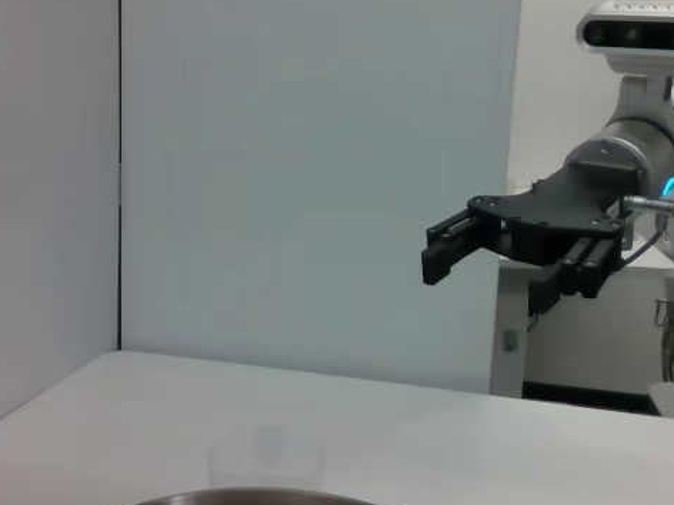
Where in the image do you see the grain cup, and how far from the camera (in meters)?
(264,458), 0.697 meters

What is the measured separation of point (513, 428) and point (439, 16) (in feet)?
1.247

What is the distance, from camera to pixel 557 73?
2539 mm

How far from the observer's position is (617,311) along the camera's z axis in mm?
2825

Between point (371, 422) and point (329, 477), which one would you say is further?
point (371, 422)

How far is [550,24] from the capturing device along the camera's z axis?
2.525m

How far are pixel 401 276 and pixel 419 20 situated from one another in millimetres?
247

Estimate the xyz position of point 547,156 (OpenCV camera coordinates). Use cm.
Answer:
(61.6, -28.4, 258.4)

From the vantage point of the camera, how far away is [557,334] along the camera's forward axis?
2.890 metres

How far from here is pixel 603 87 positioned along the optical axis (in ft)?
8.267

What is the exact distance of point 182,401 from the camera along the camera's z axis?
31.66 inches

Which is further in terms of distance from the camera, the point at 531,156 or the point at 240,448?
the point at 531,156

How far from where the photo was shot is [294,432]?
747 mm

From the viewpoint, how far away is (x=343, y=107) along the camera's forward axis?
847 millimetres

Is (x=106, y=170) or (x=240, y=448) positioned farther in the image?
(x=106, y=170)

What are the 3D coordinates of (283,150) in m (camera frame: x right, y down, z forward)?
(-0.054, -0.103, 0.868)

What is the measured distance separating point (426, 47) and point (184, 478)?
44.4 centimetres

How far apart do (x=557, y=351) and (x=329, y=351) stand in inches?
84.52
